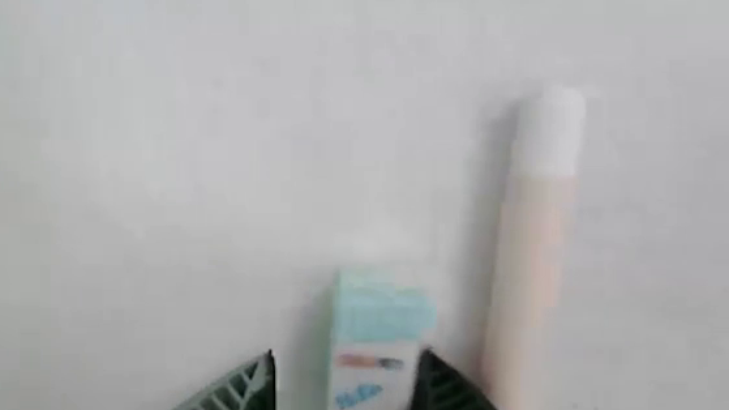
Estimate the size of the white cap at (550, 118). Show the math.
Actual size: about 1.8 cm
Edge pixels: (543, 175), (554, 87)
Size in pixels = sqrt((554 - 543)^2 + (175 - 87)^2) = 89 px
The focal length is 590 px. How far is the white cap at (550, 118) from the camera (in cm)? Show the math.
Distance from the camera = focal length * actual size / size in pixels = 590 * 1.8 / 89 = 11.9 cm
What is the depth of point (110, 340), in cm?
14.7
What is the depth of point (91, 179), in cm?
14.0
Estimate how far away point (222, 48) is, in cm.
13.2
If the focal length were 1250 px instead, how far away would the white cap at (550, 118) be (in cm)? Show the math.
Distance from the camera = focal length * actual size / size in pixels = 1250 * 1.8 / 89 = 25.3 cm
